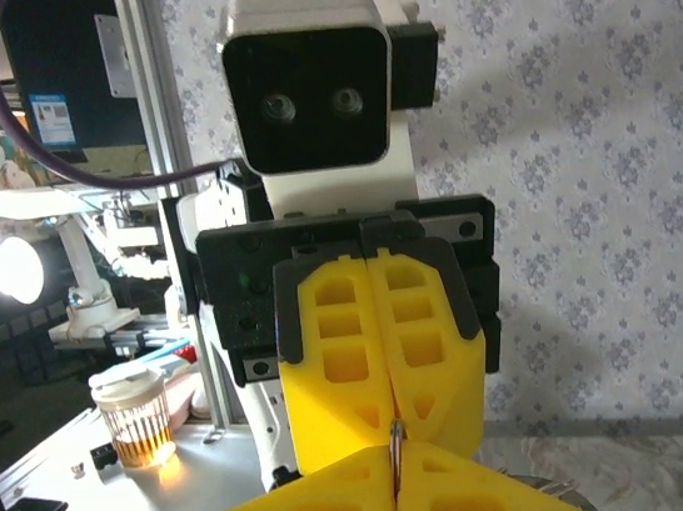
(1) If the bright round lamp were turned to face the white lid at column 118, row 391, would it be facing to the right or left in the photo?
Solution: right
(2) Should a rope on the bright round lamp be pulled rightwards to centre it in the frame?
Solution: yes
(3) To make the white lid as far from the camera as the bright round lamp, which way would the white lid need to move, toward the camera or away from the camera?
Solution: away from the camera
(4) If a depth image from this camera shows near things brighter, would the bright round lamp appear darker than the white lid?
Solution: yes
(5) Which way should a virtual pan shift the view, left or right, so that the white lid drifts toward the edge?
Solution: right
